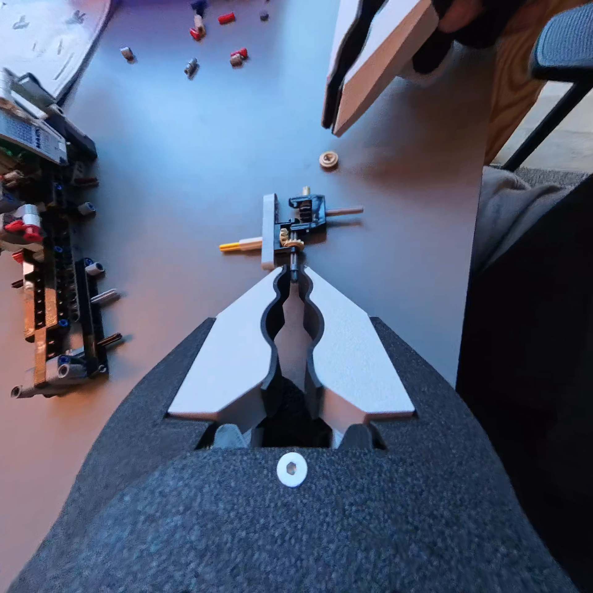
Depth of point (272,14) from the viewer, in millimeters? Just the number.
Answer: 226
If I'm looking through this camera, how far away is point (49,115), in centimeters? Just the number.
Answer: 18.5
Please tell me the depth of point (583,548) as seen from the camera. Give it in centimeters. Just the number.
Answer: 13.4
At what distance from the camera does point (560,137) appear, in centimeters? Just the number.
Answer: 94.0
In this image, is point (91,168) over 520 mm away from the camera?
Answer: No
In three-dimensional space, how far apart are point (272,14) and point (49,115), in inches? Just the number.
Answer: 8.1
